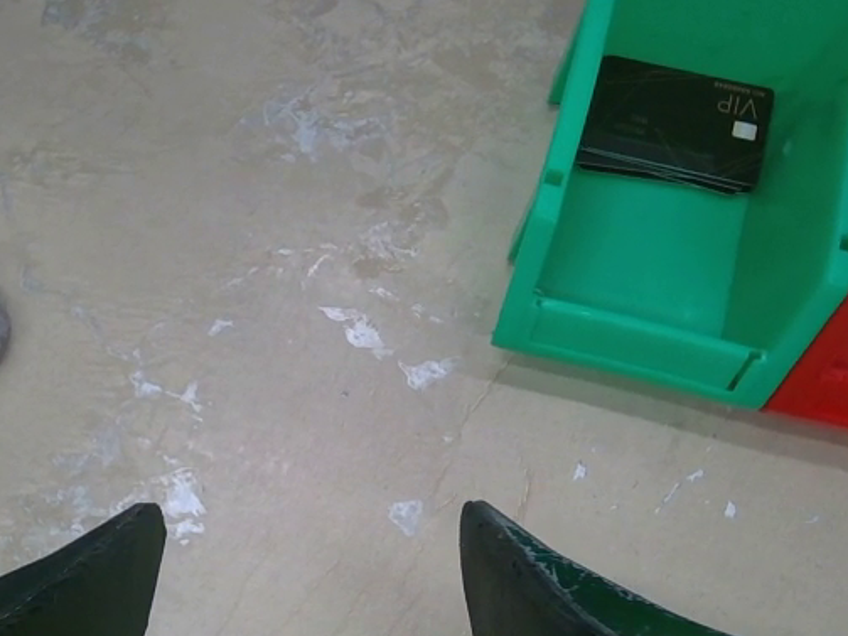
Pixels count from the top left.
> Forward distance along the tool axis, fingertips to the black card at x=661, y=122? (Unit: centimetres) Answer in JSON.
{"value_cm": 24.2}
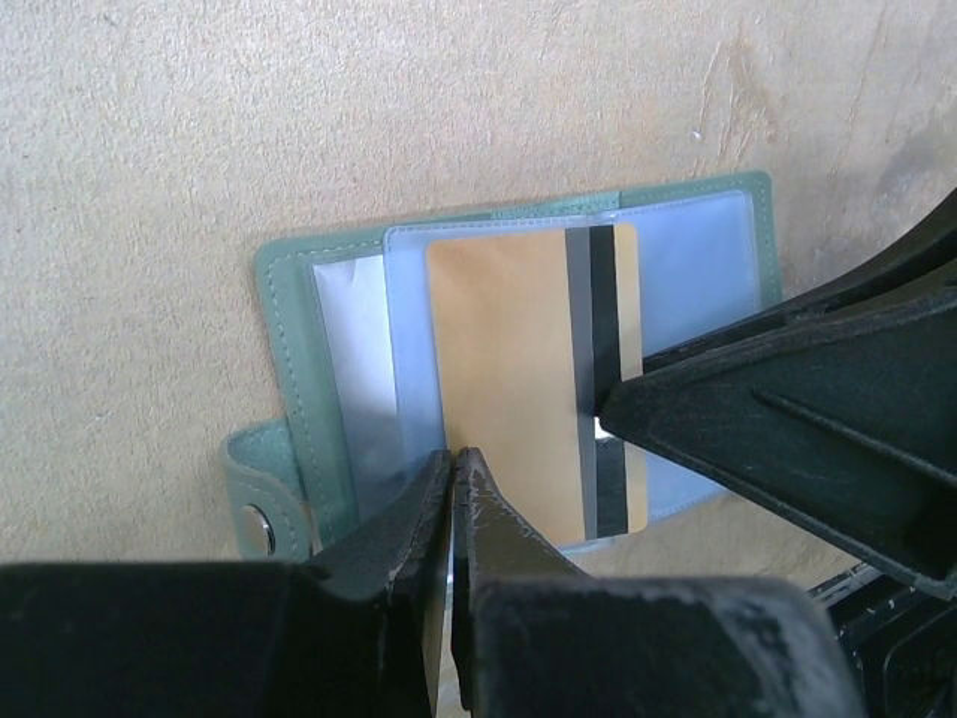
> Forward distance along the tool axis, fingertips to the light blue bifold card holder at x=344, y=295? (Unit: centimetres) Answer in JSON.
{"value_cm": 2.3}
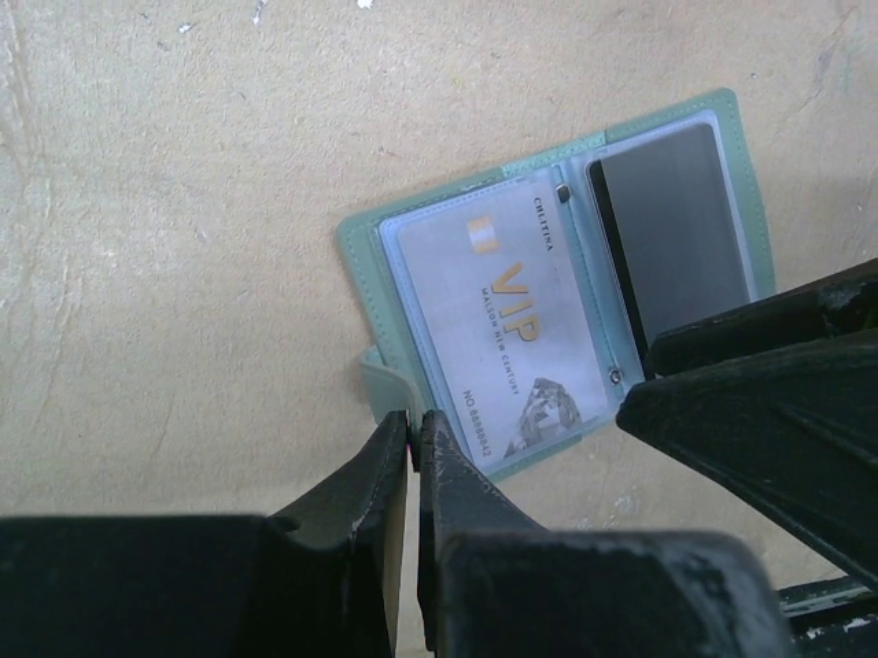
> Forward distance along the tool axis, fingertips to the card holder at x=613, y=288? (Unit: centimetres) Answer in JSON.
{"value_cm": 6.2}
